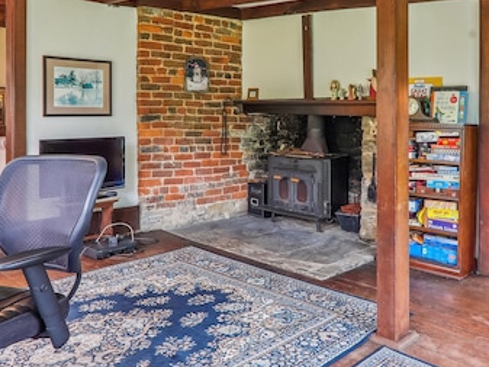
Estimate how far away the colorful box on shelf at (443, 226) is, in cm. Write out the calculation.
Opposite edges: (425, 223), (457, 227)
True span: about 26.4 cm
Span in the image = sqrt((457 - 425)^2 + (227 - 223)^2) = 32 px
Focal length: about 480 px
Distance = focal length * true span / span in the image = 480 * 26.4 / 32 = 396.0 cm
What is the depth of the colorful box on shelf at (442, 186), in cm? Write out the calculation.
Opposite edges: (426, 185), (459, 185)
True span: about 27.8 cm
Span in the image = 459 - 426 = 33 px
Distance = focal length * true span / span in the image = 480 * 27.8 / 33 = 404.4 cm
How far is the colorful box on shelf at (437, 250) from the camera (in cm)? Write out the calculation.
Opposite edges: (421, 250), (457, 250)
True span: about 29.9 cm
Span in the image = 457 - 421 = 36 px
Distance = focal length * true span / span in the image = 480 * 29.9 / 36 = 398.7 cm
